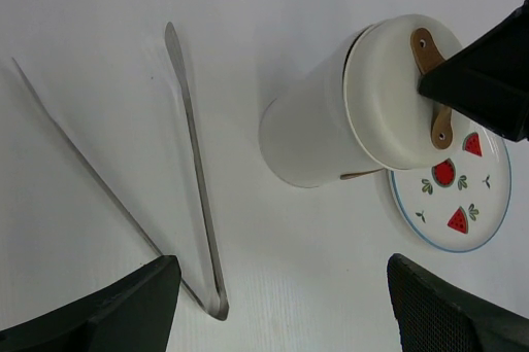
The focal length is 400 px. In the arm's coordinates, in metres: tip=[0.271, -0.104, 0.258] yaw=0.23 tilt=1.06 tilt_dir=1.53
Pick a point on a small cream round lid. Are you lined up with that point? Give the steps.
Small cream round lid: pixel (390, 118)
Where the gripper would land if it went straight down: (171, 265)
Error right in the image ≈ 0.105 m
Error up in the image ≈ 0.094 m
Image right, in the arm's axes = (cos(yaw), sin(yaw)) = (cos(0.23), sin(0.23)) = (0.974, 0.228)
Image up, in the arm's axes = (-sin(yaw), cos(yaw)) = (-0.228, 0.974)
Move = error right · image right + error up · image up = 0.105 · (0.974, 0.228) + 0.094 · (-0.228, 0.974) = (0.081, 0.115) m
Target = tip + move = (0.271, -0.104) + (0.081, 0.115) = (0.352, 0.011) m
Length of the move = √(0.081² + 0.115²) = 0.141 m
Lined up (within 0.02 m)? 0.141 ≥ 0.02, so no
